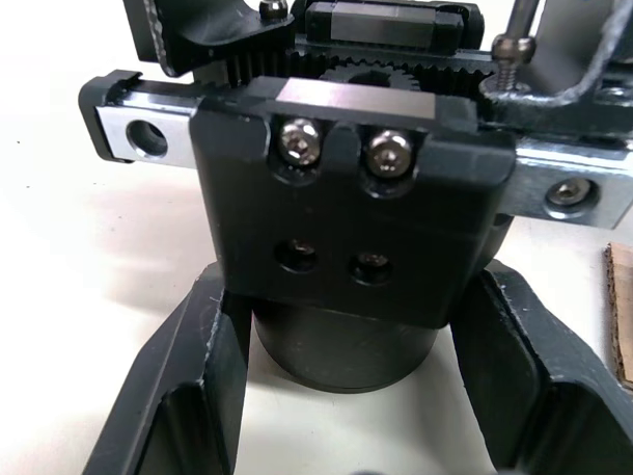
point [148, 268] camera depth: 115 millimeters
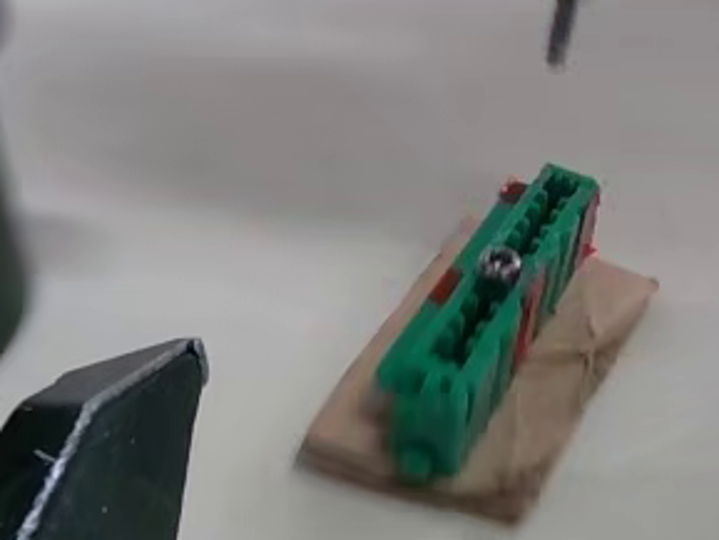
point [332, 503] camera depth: 112 millimeters
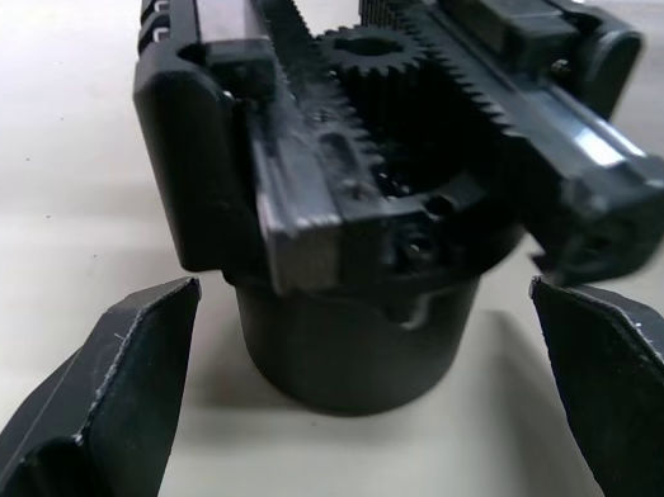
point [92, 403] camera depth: 59 millimeters
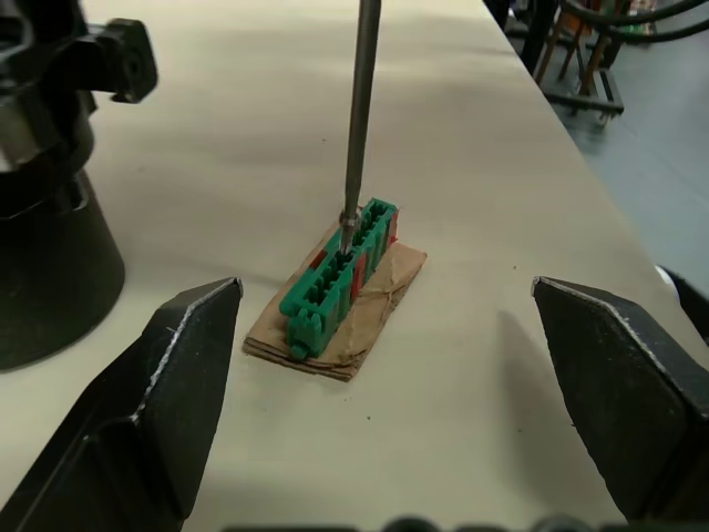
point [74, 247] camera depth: 96 millimeters
